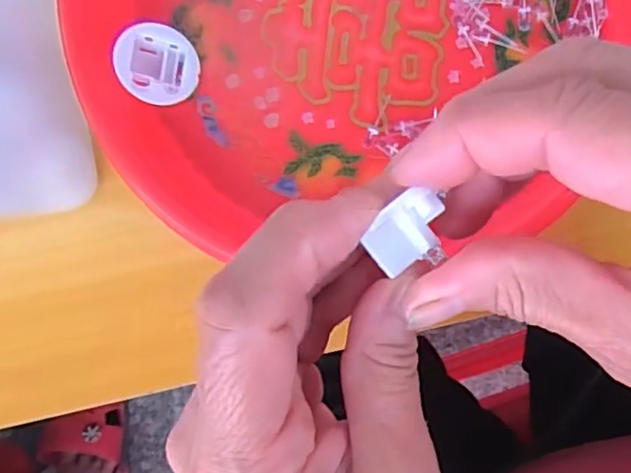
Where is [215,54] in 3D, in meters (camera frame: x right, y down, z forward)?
(-0.041, -0.081, 0.296)

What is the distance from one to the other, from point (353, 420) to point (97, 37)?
0.212 metres

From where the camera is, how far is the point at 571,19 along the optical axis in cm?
25.4

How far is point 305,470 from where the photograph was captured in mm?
146

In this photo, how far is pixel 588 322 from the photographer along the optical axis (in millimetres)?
128

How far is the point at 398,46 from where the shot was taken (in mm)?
274

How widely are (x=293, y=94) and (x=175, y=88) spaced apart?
0.052m

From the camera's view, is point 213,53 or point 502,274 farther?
point 213,53

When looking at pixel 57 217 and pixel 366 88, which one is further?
pixel 57 217

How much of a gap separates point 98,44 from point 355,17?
110 mm

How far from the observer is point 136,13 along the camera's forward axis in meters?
0.302

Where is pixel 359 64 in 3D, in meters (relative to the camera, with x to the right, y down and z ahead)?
(0.021, -0.075, 0.278)

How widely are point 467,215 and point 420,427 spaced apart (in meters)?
0.058

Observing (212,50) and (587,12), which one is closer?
(587,12)

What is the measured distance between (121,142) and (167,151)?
18mm

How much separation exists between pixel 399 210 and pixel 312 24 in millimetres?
161

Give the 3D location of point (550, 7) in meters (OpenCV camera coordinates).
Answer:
(0.102, -0.099, 0.256)

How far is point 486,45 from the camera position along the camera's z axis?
0.863 ft

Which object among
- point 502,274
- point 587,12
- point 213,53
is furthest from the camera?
point 213,53

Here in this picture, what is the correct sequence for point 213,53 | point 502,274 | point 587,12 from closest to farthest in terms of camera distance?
point 502,274, point 587,12, point 213,53

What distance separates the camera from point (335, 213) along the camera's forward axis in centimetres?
14.1

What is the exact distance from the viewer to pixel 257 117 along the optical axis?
0.290 meters

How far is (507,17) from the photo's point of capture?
0.261 m
